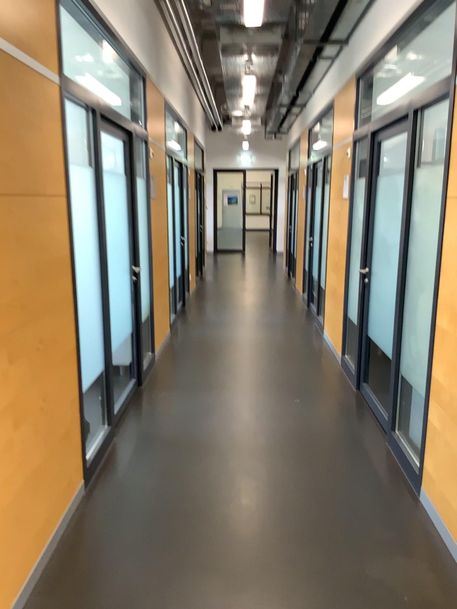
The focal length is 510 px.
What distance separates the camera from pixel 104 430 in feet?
10.9

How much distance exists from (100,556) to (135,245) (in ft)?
8.22

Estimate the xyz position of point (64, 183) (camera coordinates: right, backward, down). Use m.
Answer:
(-0.78, -2.40, -0.54)

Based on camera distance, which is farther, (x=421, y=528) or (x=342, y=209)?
(x=342, y=209)

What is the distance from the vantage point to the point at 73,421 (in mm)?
2582

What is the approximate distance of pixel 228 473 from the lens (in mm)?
2918

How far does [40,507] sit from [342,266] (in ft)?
11.5

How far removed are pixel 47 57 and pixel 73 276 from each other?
1014 mm

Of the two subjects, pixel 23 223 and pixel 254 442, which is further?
pixel 254 442

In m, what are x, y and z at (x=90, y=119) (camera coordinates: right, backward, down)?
(-0.80, -2.96, -1.05)

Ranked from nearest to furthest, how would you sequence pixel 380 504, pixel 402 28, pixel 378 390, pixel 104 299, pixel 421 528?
pixel 421 528 → pixel 380 504 → pixel 402 28 → pixel 104 299 → pixel 378 390

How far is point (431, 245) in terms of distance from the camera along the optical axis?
2.78 meters

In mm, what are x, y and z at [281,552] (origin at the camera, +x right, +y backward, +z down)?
(239, -2268, 1141)

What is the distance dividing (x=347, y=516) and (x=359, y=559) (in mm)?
294

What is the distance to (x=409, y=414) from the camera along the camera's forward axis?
2.98 m

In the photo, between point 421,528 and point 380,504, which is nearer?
point 421,528

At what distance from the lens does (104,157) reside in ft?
10.9

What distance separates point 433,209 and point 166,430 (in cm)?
219

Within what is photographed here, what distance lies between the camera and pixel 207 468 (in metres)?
2.97

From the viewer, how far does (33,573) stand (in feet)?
6.84

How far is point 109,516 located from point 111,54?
285 centimetres

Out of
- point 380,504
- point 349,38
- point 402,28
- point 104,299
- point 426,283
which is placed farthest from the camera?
point 349,38

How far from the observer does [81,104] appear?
267cm
